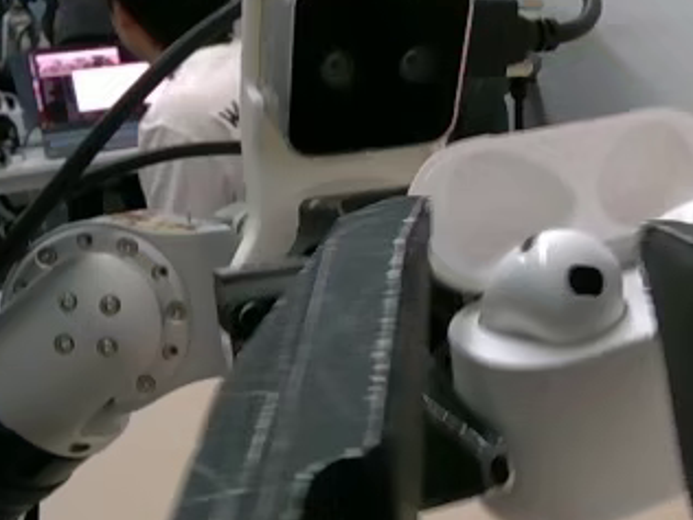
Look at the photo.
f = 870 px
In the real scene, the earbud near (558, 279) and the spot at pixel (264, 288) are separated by 3.4 in, point to point.
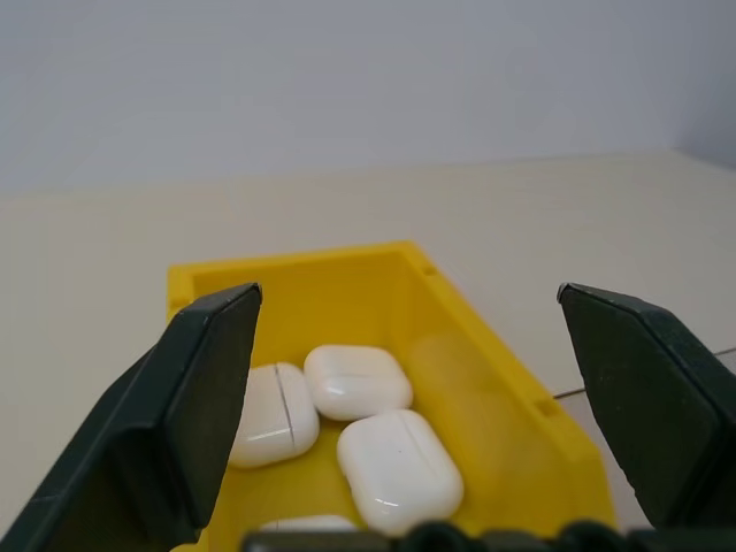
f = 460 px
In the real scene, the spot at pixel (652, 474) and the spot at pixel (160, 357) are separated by 3.1 in, point to point.
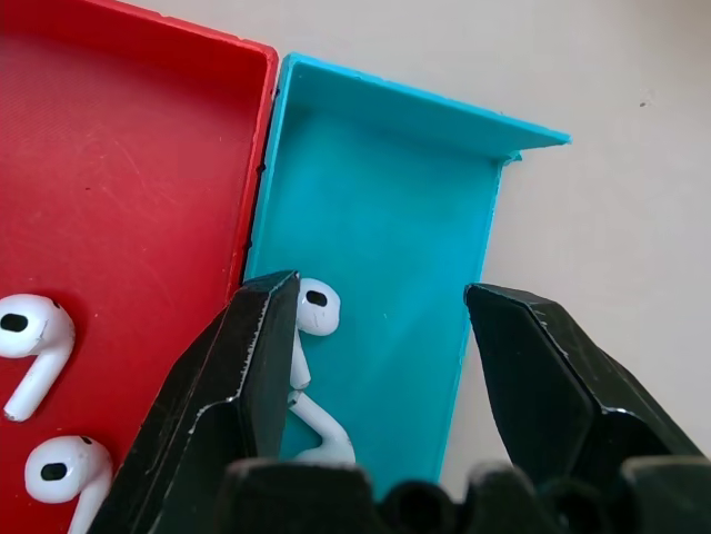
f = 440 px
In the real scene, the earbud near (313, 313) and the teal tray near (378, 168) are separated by 1.7 in, point to point.
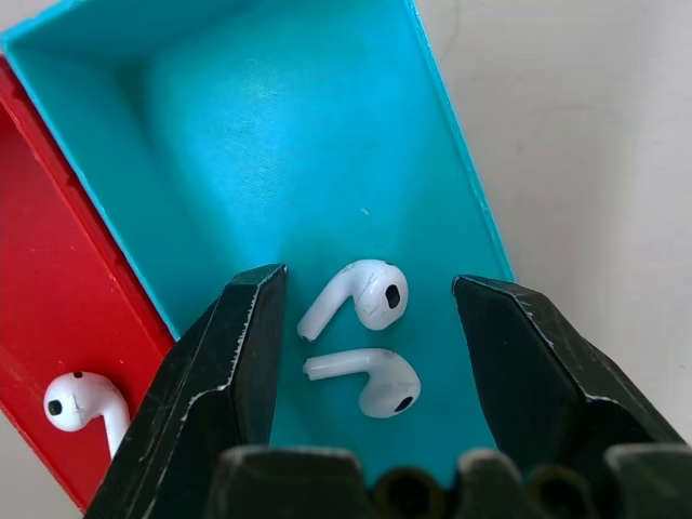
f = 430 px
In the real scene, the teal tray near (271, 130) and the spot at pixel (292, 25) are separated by 0.9 in, point to point.
